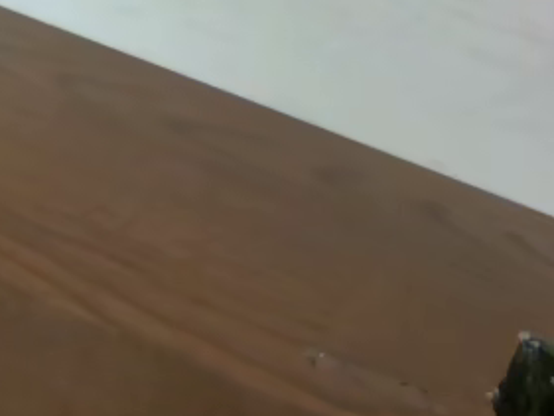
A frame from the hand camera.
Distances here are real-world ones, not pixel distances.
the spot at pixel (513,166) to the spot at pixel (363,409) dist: 33.8 centimetres.
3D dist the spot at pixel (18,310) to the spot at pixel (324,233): 23.0 centimetres.
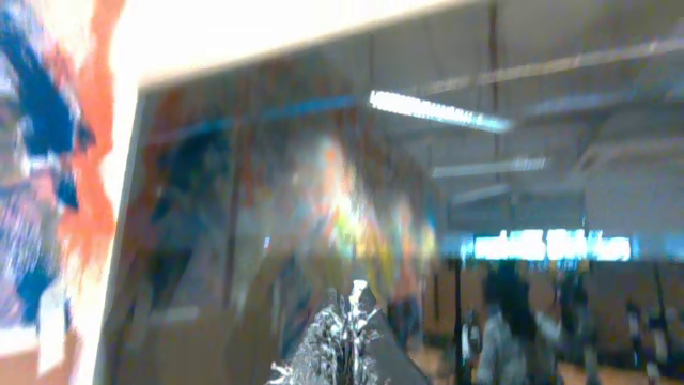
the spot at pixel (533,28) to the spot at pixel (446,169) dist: 104.1 centimetres.
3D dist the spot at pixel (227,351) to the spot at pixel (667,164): 268.0 centimetres.
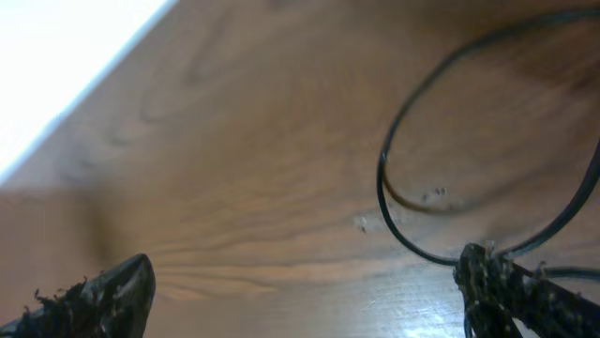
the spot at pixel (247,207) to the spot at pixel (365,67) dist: 17.6 centimetres.
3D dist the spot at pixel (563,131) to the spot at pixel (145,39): 45.0 centimetres.
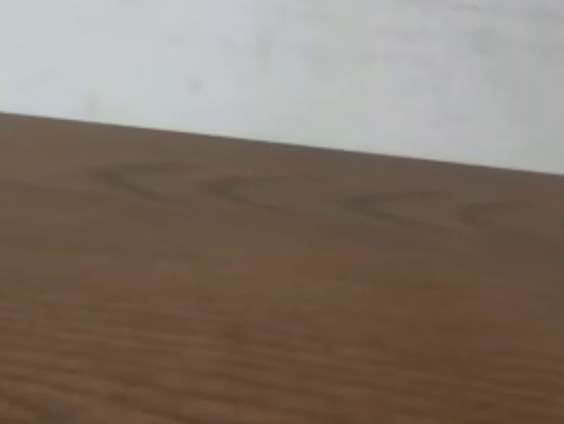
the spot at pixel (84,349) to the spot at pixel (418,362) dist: 18.5 centimetres.
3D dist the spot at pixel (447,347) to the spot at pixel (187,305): 15.4 centimetres.
